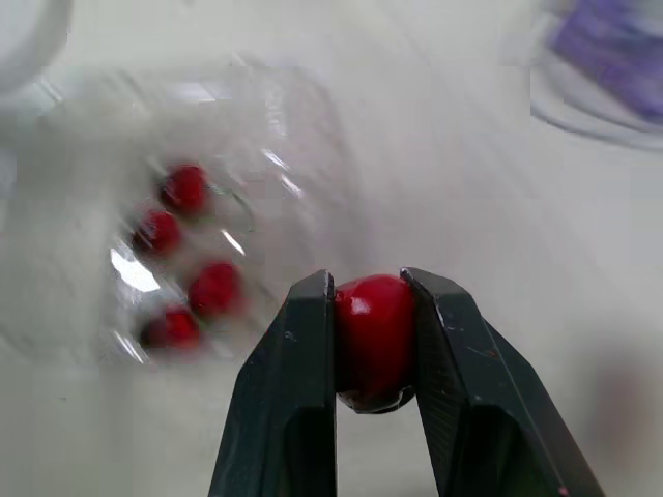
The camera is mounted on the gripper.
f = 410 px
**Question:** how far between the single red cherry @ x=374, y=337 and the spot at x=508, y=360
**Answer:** 2.5 cm

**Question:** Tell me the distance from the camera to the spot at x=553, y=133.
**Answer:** 30.4 cm

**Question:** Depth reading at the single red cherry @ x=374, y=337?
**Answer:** 7.8 cm

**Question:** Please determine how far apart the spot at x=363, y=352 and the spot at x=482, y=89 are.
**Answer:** 30.8 cm

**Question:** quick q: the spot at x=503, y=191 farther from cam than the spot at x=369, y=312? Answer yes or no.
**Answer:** yes

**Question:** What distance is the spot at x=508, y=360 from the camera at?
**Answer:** 6.3 cm

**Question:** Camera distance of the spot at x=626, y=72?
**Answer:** 29.5 cm

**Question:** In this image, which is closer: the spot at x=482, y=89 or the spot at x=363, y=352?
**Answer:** the spot at x=363, y=352

